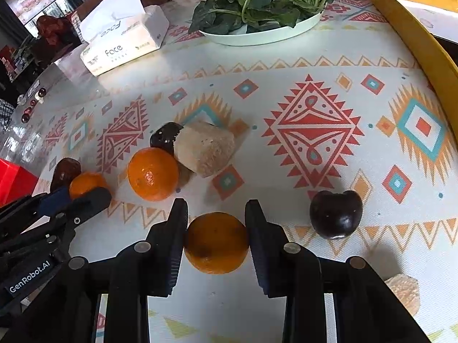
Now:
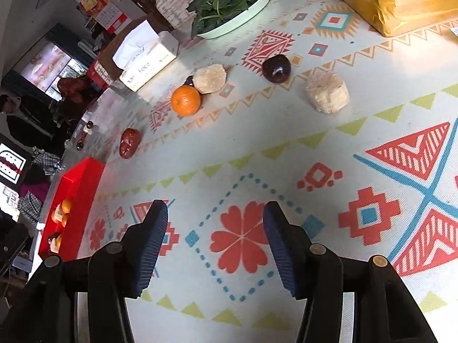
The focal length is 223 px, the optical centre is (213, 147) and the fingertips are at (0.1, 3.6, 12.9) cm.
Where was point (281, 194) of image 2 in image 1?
out of view
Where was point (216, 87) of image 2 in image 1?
[212, 170]
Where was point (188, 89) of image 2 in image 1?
[161, 157]
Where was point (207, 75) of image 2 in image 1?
[204, 152]
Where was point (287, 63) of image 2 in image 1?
[358, 212]
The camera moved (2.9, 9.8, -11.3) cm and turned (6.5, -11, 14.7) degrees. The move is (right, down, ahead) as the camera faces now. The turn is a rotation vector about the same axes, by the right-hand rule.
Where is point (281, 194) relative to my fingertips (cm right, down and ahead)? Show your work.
Same point in image 1: out of view, so can't triangulate
Depth ≈ 14.3 cm
Right of the camera ≈ 4.5 cm
Down from the camera ≈ 3.1 cm
Offset = (right, down, depth) − fingertips = (4.5, 3.1, 14.3) − (0.1, 3.6, 12.9) = (4.4, -0.5, 1.4) cm
Between the fingers? maybe
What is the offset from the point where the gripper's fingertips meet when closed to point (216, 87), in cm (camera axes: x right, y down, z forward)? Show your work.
Same point in image 1: (212, 170)
Lens distortion: small
Without the rotation = (212, 170) rotated by (-6.5, 11, -14.7) degrees = (265, 190)
Parallax in y = 190 − 87 = 103 px
Pixels from centre = 190 − 147 = 43 px
Depth = (focal length × move down − pixels from centre × move ahead) ÷ parallax = (223 × 9.8 − 43 × (-11.3)) ÷ 103 = (2185.4 − (-485.9)) ÷ 103 = 2671.3 ÷ 103 = 25.9 cm
Right of the camera ≈ 0.4 cm
Down from the camera ≈ -7.2 cm
Offset = (right, down, depth) − fingertips = (0.4, -7.2, 25.9) − (0.1, 3.6, 12.9) = (0.3, -10.8, 13.0) cm
Between the fingers? no
